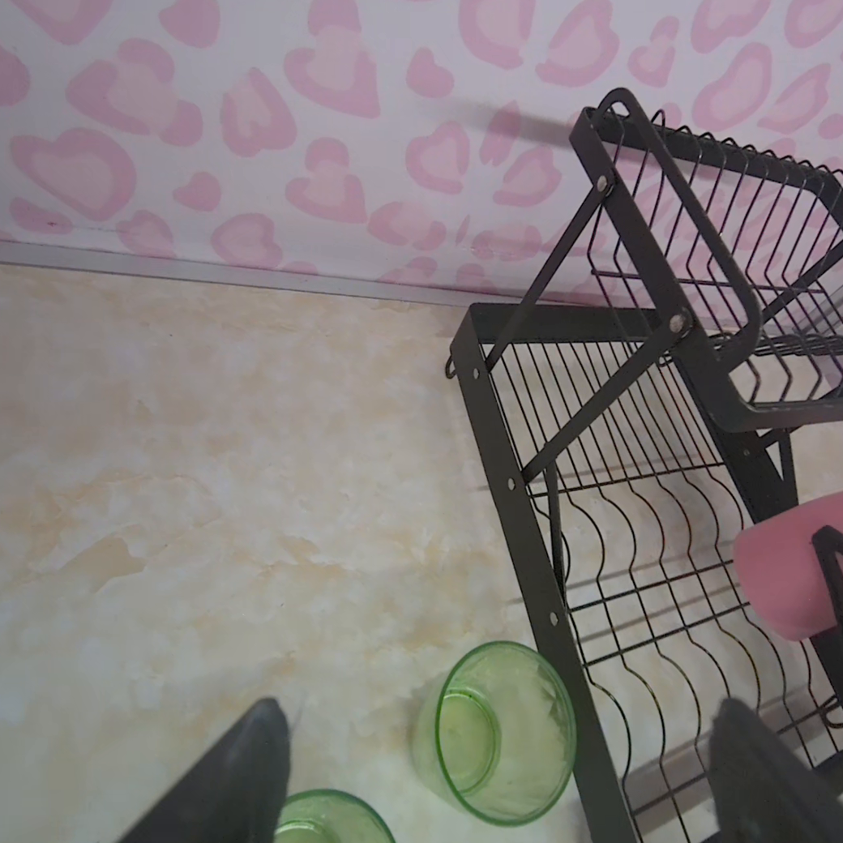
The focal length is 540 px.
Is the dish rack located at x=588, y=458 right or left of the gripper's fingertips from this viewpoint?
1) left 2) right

2) right

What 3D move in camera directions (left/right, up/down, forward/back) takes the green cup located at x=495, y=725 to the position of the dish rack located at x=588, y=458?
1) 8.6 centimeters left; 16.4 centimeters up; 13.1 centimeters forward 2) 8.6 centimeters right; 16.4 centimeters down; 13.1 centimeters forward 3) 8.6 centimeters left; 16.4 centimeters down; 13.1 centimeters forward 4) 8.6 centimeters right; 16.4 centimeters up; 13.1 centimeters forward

4) 8.6 centimeters right; 16.4 centimeters up; 13.1 centimeters forward

